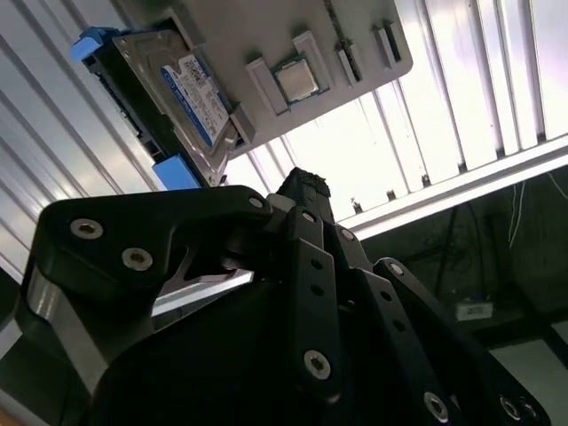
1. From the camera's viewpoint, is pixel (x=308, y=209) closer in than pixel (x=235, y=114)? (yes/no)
yes
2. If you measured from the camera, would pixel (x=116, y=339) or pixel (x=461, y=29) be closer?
pixel (x=116, y=339)
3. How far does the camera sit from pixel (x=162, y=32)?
25.2 cm
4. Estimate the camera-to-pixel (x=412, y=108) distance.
34.9 cm
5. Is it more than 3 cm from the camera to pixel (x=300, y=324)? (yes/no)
yes
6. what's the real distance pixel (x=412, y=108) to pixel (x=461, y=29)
7.8 cm
